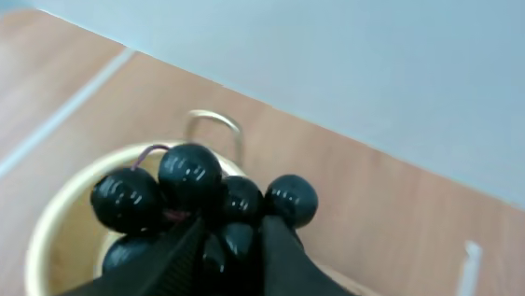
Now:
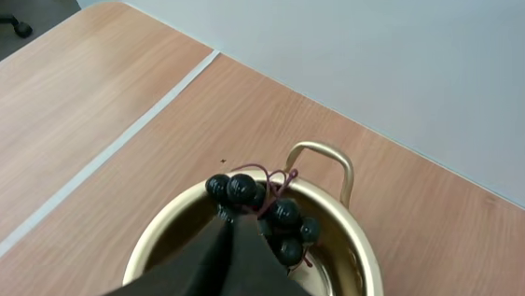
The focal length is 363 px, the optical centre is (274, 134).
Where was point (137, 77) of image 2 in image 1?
[52, 77]
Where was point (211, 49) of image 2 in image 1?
[127, 48]
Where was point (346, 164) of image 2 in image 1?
[235, 128]
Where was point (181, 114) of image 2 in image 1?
[97, 108]
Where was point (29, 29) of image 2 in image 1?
out of view
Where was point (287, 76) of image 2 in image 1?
[196, 65]
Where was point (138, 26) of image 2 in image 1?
[52, 31]
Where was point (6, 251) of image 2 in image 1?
out of view
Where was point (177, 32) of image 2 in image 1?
[92, 34]
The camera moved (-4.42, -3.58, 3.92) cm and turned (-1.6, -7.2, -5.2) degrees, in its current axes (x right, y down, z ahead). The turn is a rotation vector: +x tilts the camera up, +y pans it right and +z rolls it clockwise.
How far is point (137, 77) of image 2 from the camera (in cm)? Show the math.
Match in image 1: (52, 77)
Lens distortion: small
With the camera's turn undone = (52, 77) rotated by (1.6, 7.2, 5.2) degrees = (115, 54)
Parallax in y = 54 - 77 = -23 px
Pixels from centre = 54 - 134 = -80 px
Depth = (focal length * move down - pixels from centre * move ahead) / parallax = (363 * (-3.58) - (-80) * 3.92) / (-23) = (-1299.54 - (-313.6)) / (-23) = -985.94 / (-23) = 42.9 cm
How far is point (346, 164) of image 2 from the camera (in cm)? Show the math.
Match in image 1: (235, 128)
Lens distortion: small
With the camera's turn undone = (235, 128) rotated by (1.6, 7.2, 5.2) degrees = (282, 116)
Parallax in x = 282 - 346 = -64 px
Pixels from centre = 282 - 274 = 8 px
Depth = (focal length * move right - pixels from centre * move ahead) / parallax = (363 * (-4.42) - 8 * 3.92) / (-64) = (-1604.46 - 31.36) / (-64) = -1635.82 / (-64) = 25.6 cm
